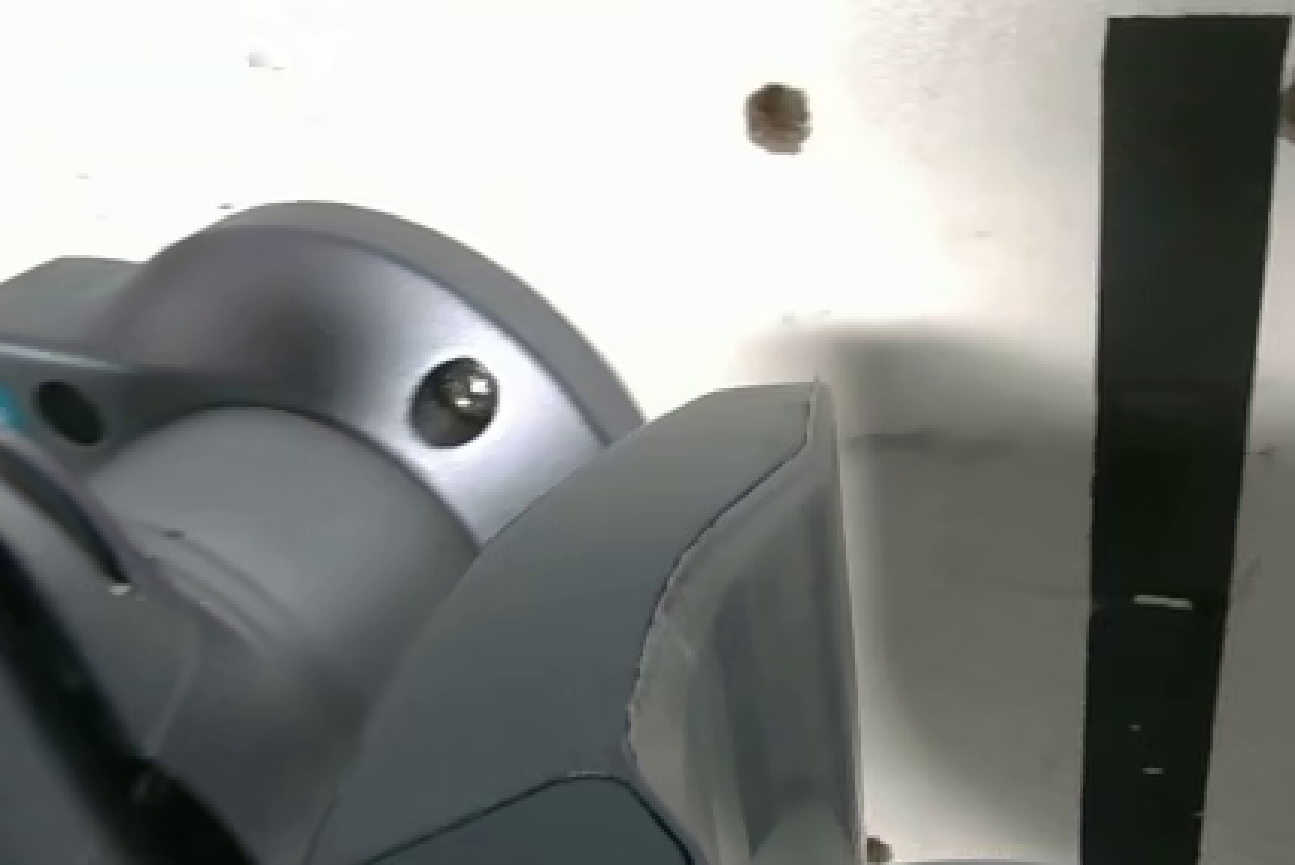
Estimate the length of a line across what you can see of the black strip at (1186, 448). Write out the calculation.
True size: about 1.9 cm
Endpoints: (1097, 440), (1242, 454)
Size in the image = sqrt((1242 - 1097)^2 + (454 - 440)^2) = 146 px
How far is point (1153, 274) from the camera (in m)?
0.148
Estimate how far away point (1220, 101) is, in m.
0.135
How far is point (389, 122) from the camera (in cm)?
16.6
